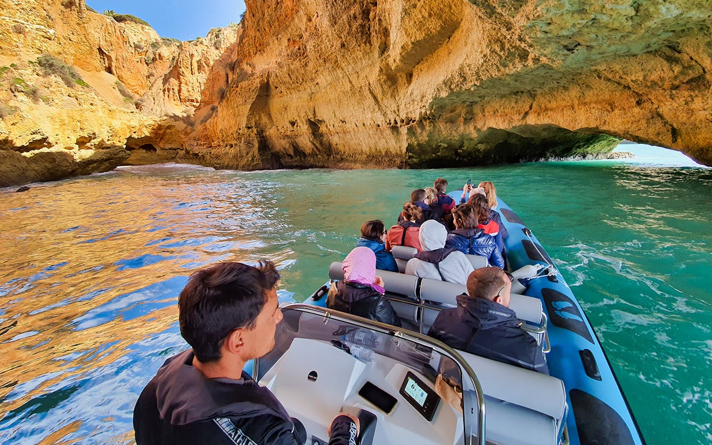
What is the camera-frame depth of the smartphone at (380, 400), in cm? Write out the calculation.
Edges: (361, 387), (393, 408)
Actual span across the line of sight ≈ 16.5 cm
Span in pixels = √((393 − 361)² + (408 − 387)²) = 38 px
Focal length ≈ 310 px
Distance = focal length × actual span ÷ span in pixels = 310 × 16.5 ÷ 38 = 134.6 cm
